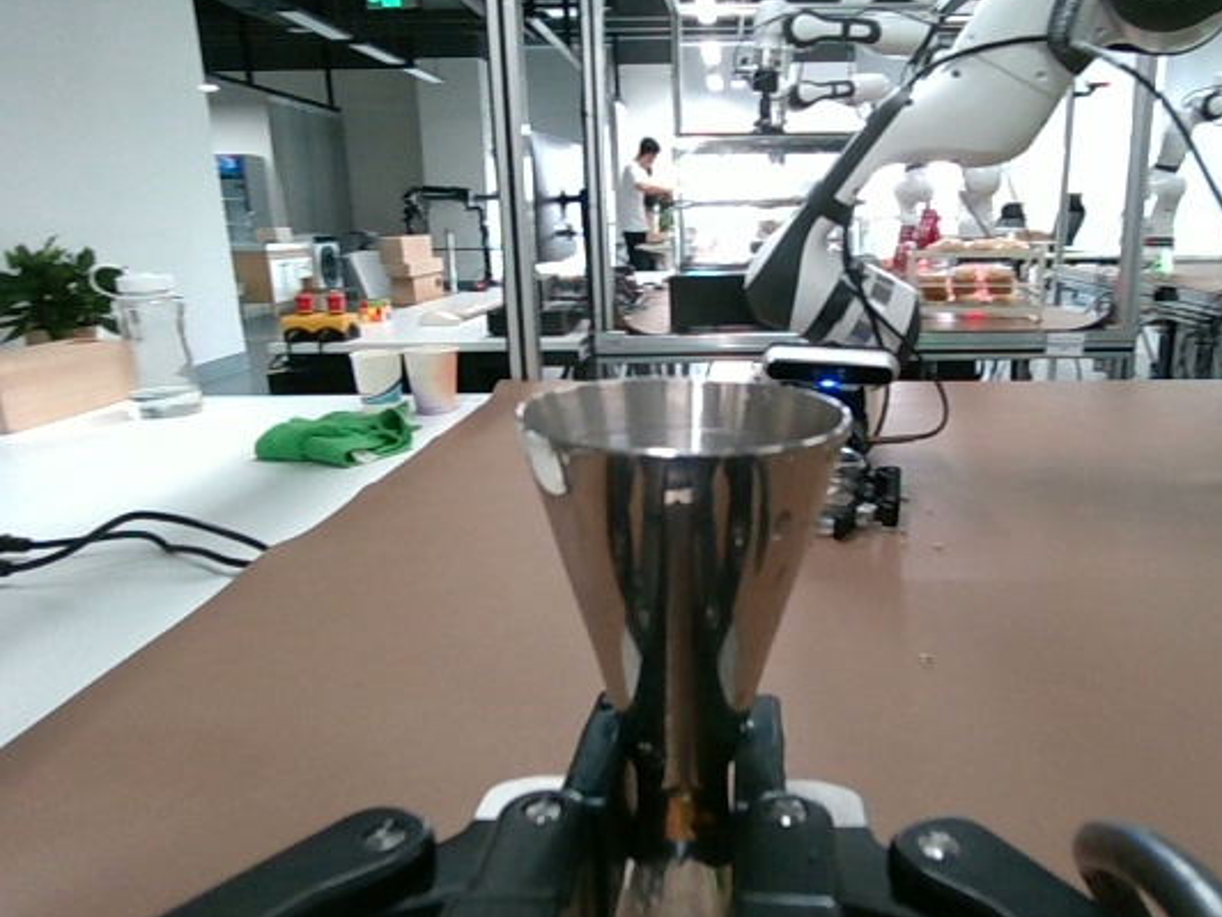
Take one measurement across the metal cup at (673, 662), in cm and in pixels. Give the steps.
Actual size ≈ 7.4 cm
Opposite edges: (667, 857), (684, 379)
Apparent size = √((684 - 667)² + (857 - 379)²) = 478 px
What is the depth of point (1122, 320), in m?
1.940
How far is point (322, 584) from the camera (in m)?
0.634
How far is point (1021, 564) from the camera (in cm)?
65.7
